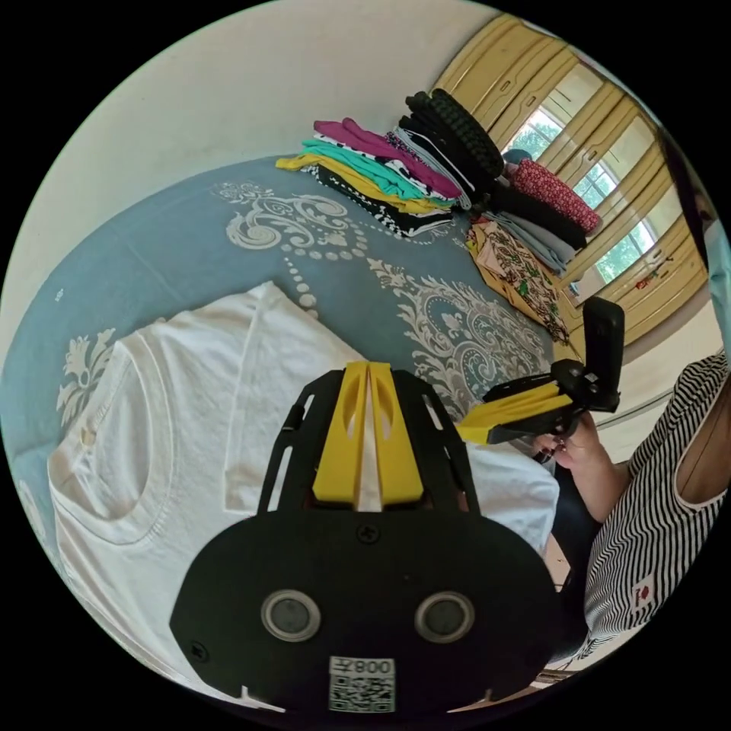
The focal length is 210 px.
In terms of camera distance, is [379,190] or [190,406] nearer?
[190,406]

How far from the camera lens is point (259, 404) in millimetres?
192

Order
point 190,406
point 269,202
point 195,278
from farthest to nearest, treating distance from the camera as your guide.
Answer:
point 269,202 > point 195,278 > point 190,406

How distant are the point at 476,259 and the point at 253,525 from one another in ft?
2.25

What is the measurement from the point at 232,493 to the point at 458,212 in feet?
3.36

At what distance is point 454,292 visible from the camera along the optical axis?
0.40 m

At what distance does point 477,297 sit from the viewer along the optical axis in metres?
0.43

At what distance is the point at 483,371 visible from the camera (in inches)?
13.34

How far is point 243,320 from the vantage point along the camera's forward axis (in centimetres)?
21.5

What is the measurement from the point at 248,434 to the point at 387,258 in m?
0.36

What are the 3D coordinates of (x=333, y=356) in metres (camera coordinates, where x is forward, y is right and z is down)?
(0.240, -0.041, -0.017)

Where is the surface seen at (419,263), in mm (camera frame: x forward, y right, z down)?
(401, 105, -224)

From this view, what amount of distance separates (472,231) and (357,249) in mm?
492

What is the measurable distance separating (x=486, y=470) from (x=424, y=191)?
0.53 metres

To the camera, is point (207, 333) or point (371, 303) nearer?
point (207, 333)

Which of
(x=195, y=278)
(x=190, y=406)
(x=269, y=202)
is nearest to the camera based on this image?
(x=190, y=406)

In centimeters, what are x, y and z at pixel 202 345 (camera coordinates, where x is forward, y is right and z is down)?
(18.7, -17.9, -2.9)

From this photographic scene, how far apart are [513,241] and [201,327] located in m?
0.95

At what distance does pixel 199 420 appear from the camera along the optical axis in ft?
0.54

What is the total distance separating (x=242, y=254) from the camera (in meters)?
0.26

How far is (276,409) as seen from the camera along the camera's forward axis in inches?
7.77

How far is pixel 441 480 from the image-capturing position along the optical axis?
0.06 meters

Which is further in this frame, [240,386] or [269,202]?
[269,202]
